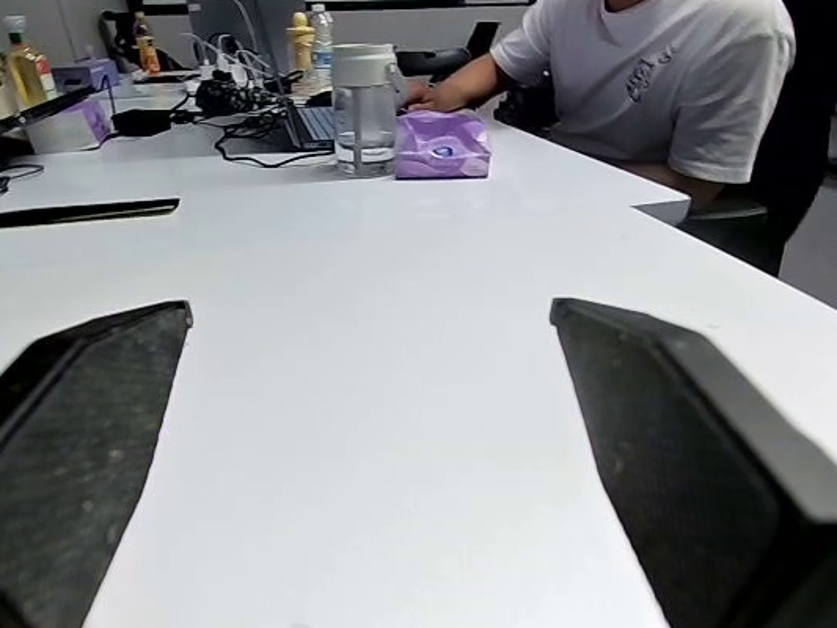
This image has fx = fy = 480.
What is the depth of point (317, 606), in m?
0.166
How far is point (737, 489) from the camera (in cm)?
5.3
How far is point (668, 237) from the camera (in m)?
0.433
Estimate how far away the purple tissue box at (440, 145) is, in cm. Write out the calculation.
Actual span ~ 11.2 cm
Edges: (396, 145), (487, 145)
Apparent span = 487 - 396 = 91 px
Distance = focal length * actual span / apparent span = 480 * 11.2 / 91 = 59.1 cm
